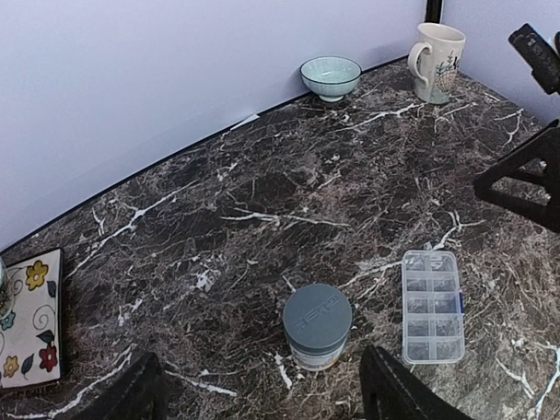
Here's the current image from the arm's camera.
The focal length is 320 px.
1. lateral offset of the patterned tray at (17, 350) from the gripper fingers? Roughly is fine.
Left by 13 inches.
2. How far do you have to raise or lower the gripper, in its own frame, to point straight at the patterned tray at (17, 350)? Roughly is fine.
Down by 9 inches.
